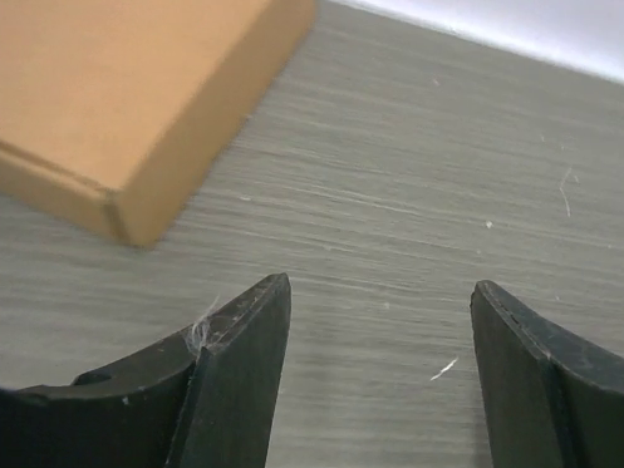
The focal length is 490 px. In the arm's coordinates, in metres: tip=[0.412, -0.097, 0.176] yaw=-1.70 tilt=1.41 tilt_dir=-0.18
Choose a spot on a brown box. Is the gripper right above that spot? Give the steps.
Brown box: pixel (136, 40)
Spot straight below the gripper: (290, 390)
Gap right in the picture ~ -0.122 m
Gap up in the picture ~ 0.186 m
Picture right, in the arm's axes = (cos(yaw), sin(yaw)) = (cos(-1.70), sin(-1.70)) = (-0.129, -0.992)
Picture up, in the arm's axes = (-sin(yaw), cos(yaw)) = (0.992, -0.129)
Move = gap right * picture right + gap up * picture up = -0.122 * (-0.129, -0.992) + 0.186 * (0.992, -0.129) = (0.200, 0.097) m
Goal = tip + move = (0.412, -0.097) + (0.200, 0.097) = (0.612, 0.000) m
Length of the move = sqrt(0.200**2 + 0.097**2) = 0.222 m
Lined up (within 0.02 m)? 0.222 >= 0.02, so no
